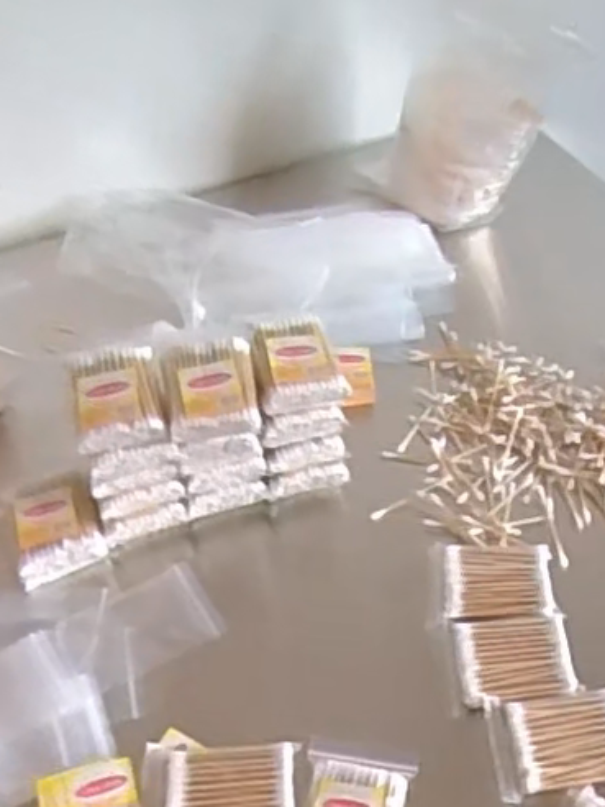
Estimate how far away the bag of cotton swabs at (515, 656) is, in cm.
67.3
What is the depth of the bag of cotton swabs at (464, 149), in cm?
96.1
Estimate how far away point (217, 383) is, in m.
0.667
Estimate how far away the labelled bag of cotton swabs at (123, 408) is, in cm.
67.7
